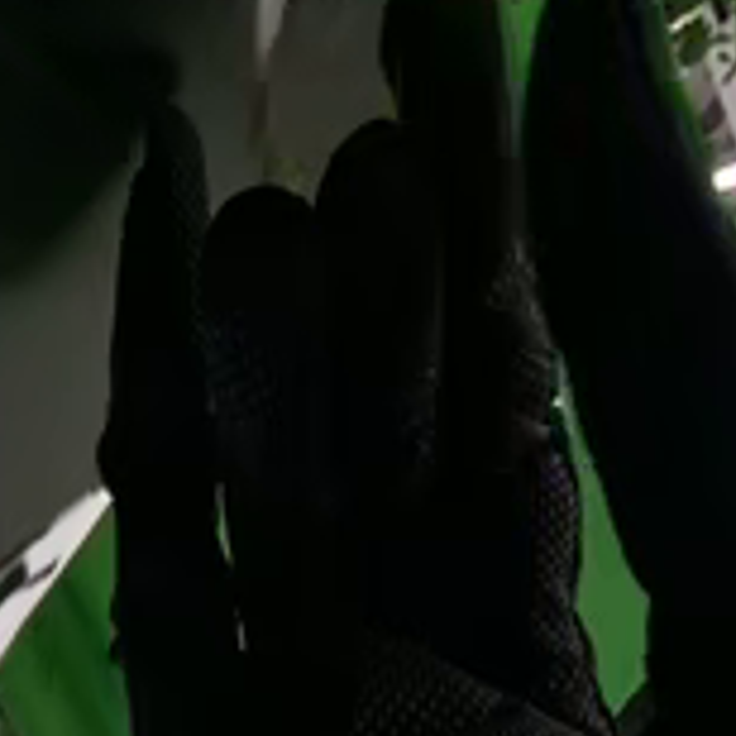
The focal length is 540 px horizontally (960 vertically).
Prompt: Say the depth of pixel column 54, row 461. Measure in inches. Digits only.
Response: 8.2

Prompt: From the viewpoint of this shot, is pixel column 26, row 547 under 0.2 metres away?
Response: no

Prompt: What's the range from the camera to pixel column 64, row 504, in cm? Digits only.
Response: 26.7

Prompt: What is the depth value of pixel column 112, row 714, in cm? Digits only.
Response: 139.8

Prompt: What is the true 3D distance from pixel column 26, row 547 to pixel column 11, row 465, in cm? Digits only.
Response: 9.3

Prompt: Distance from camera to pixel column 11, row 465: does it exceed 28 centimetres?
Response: no

